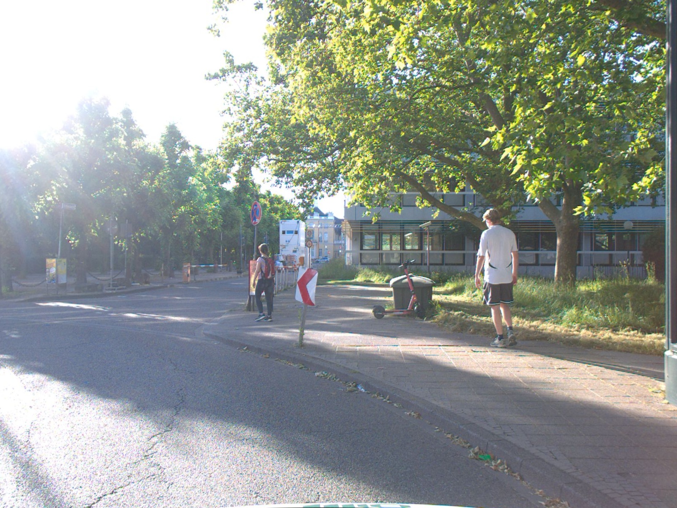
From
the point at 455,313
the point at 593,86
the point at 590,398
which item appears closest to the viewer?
the point at 590,398

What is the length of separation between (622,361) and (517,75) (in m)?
4.01

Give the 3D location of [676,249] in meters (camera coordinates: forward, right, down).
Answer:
(6.42, 3.14, -0.04)

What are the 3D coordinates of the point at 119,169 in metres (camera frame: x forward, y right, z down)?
(32.10, -10.38, -3.84)

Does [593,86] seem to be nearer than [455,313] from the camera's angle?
Yes

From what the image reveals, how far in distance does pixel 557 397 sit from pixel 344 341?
4.43 meters

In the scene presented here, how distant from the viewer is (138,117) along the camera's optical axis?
4039 centimetres

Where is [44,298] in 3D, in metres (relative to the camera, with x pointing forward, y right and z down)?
(23.88, -10.39, 1.50)

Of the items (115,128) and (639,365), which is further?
(115,128)

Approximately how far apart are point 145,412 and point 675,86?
5.82 m

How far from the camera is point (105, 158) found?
31.4m

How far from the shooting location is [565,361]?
28.5ft

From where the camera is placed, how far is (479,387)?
7114 mm

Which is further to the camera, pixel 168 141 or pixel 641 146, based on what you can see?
pixel 168 141

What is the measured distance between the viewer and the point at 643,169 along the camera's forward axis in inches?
277

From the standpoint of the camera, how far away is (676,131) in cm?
644

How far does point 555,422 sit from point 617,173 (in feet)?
9.76

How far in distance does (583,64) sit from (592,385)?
3477 millimetres

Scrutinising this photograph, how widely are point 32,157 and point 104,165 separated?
5.60 meters

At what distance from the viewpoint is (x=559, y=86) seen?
9568mm

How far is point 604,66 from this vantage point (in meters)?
8.53

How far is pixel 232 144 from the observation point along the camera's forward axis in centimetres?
2701

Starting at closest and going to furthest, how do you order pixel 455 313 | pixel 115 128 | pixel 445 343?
pixel 445 343, pixel 455 313, pixel 115 128
